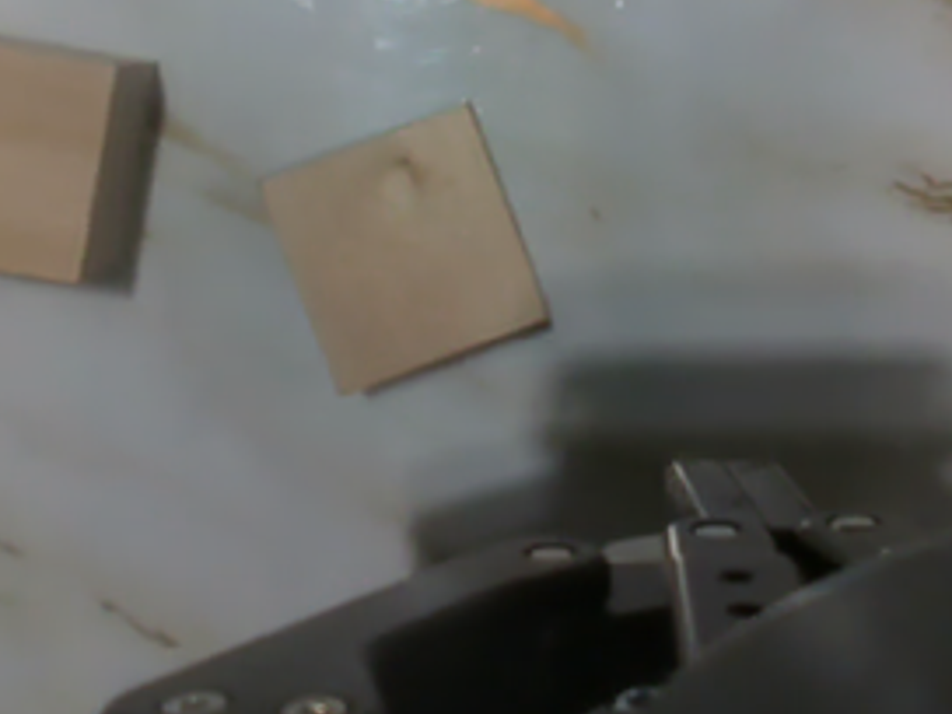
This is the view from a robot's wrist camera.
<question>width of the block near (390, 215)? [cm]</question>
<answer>4.8 centimeters</answer>
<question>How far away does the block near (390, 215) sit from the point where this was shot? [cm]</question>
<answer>33.7 centimeters</answer>
